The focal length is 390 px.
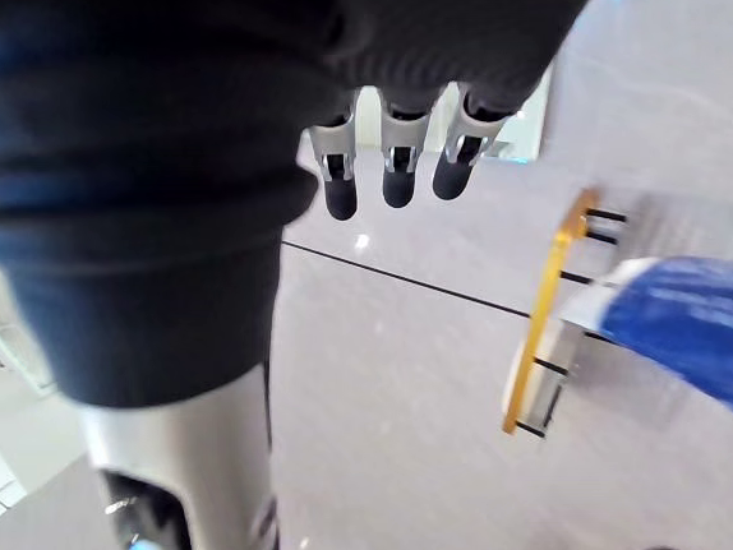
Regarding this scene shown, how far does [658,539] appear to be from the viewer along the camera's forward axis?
23.21 inches

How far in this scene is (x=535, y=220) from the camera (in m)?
0.471

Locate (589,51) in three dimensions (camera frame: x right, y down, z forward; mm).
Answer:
(203, -204, 371)

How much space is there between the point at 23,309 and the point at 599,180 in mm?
474

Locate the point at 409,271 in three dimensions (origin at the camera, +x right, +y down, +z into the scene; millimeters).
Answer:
(66, -6, 614)

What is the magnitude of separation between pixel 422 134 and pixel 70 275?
122 mm

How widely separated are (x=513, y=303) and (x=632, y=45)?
0.994 feet

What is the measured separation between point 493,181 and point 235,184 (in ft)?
1.532

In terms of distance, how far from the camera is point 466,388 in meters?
0.657

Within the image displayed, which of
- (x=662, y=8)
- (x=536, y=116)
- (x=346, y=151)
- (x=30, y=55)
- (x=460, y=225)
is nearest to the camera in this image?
(x=30, y=55)

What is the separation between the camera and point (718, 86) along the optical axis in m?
0.333

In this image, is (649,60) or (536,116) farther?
(536,116)

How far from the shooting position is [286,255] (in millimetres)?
773

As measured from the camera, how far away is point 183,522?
59 mm

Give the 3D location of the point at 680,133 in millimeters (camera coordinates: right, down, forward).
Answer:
(280, -126, 362)

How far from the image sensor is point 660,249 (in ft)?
1.352

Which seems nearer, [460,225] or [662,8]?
[662,8]

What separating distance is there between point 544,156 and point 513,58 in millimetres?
409

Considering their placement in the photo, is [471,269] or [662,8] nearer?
[662,8]

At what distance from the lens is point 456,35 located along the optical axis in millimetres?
64

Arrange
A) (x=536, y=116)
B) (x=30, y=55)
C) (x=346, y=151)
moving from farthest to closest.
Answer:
1. (x=536, y=116)
2. (x=346, y=151)
3. (x=30, y=55)

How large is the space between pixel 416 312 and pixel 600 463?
1.167 ft

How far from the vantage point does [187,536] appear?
60 millimetres
